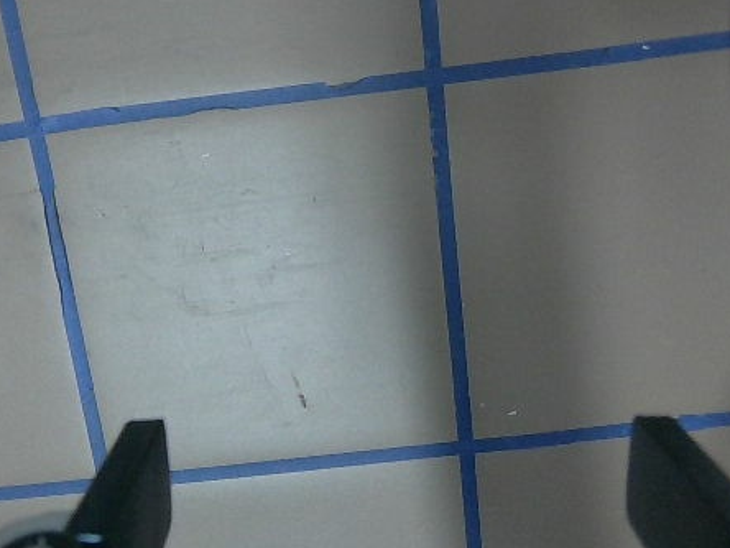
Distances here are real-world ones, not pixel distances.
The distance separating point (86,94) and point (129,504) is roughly 0.38 m.
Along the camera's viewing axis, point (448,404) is 0.50 m out.
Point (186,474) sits 0.51 m from the camera.
